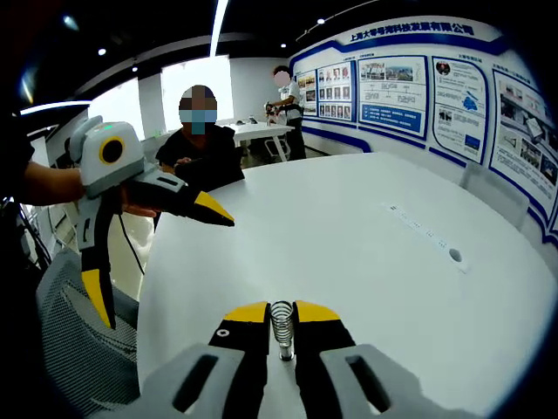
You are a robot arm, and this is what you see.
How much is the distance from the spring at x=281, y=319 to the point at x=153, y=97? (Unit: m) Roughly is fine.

Somewhere around 5.0 m.

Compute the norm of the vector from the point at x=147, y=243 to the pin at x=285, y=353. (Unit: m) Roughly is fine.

Somewhere around 2.0 m.

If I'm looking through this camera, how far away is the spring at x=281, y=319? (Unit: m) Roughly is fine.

Depth: 0.1 m.

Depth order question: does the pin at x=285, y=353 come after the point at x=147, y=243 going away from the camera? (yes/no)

No

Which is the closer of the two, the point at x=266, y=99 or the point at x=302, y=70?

The point at x=302, y=70 is in front.

